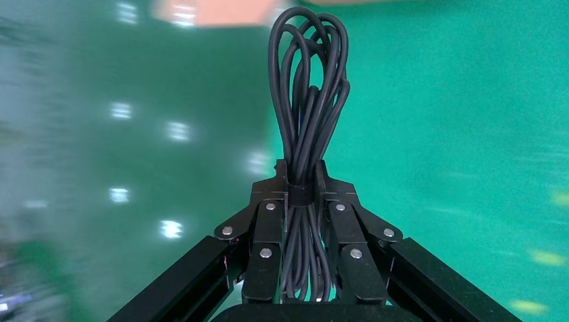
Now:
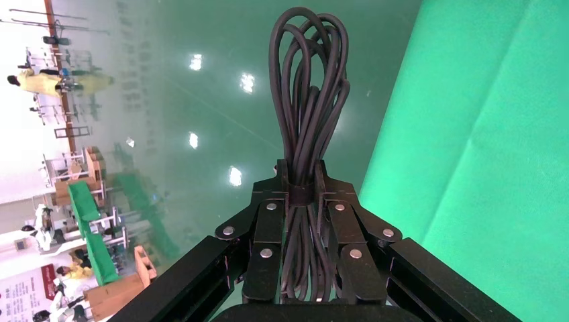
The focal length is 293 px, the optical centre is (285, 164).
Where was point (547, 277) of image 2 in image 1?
hidden
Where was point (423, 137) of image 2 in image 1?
hidden
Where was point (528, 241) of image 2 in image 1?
hidden
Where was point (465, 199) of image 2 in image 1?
hidden
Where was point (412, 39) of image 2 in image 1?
hidden
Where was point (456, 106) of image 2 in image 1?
hidden
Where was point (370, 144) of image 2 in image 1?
hidden
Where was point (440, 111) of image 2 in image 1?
hidden
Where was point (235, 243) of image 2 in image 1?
on the gripper
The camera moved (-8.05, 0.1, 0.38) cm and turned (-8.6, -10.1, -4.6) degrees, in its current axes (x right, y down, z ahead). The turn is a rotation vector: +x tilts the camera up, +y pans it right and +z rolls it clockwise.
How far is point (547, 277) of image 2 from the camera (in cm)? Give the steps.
Match in image 1: hidden, so can't triangulate
Depth ~ 32.8 cm
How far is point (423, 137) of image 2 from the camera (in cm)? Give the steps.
Match in image 1: hidden, so can't triangulate
Depth ~ 39.3 cm
